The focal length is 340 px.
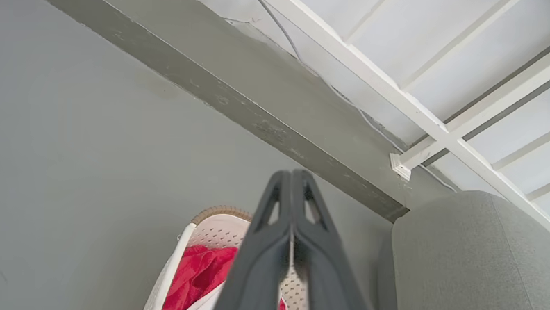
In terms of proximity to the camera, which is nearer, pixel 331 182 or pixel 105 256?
pixel 105 256

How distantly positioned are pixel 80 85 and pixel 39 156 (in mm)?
164

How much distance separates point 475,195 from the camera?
0.64 m

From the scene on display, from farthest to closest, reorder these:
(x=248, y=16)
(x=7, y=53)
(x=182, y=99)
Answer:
1. (x=248, y=16)
2. (x=182, y=99)
3. (x=7, y=53)

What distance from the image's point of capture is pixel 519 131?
104.0 cm

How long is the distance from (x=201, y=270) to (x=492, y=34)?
0.98m

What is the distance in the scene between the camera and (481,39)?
935mm

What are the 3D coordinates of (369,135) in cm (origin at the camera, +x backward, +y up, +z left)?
(-100.8, 6.0, -28.0)

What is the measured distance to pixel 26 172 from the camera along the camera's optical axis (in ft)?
1.50

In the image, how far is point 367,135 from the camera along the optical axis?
3.269 ft

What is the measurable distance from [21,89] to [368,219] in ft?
2.56

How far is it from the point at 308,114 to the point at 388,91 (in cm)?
20.2

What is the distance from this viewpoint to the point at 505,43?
933 millimetres

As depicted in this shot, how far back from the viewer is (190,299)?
0.44 m

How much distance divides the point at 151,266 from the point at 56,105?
0.994ft

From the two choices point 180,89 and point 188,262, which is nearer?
point 188,262

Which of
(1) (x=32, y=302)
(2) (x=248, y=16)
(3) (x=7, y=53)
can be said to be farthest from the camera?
(2) (x=248, y=16)

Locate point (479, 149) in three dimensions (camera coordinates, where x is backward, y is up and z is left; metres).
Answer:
(-1.113, 0.018, -0.684)

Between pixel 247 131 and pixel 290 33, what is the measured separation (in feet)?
1.21

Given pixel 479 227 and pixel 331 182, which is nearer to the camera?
pixel 479 227

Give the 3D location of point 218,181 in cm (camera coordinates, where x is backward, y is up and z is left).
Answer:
(-65.4, -5.1, 11.1)

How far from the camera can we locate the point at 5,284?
37.9 centimetres

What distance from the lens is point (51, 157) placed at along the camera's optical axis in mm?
491
